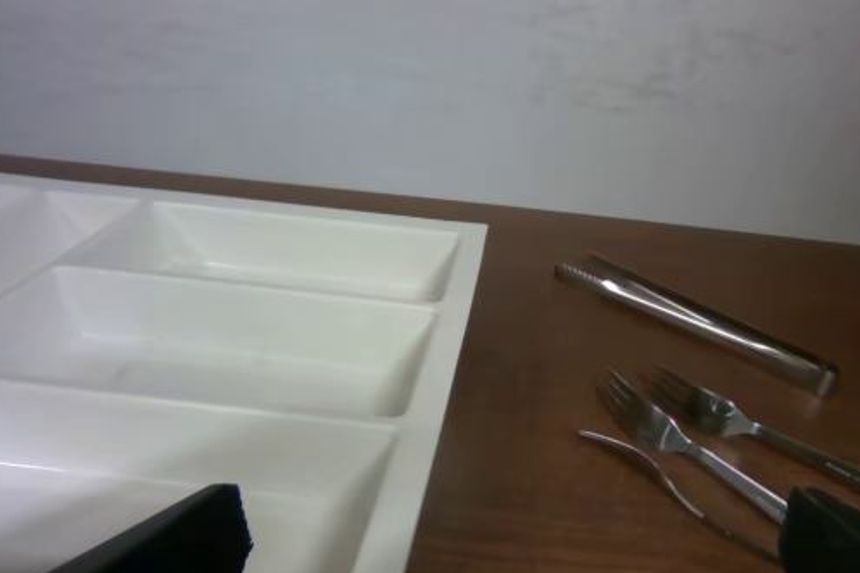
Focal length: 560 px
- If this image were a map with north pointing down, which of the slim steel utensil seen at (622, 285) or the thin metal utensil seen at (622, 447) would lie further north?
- The thin metal utensil.
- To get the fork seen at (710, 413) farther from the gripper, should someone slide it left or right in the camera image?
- Right.
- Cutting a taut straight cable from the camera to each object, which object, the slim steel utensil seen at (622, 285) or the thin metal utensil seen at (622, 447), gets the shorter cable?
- The thin metal utensil.
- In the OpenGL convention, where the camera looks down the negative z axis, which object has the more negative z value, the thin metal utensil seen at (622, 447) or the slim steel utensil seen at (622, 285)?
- The slim steel utensil.
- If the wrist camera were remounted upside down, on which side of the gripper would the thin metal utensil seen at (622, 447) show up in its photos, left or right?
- Left.
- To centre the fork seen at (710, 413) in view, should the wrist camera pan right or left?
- Right.
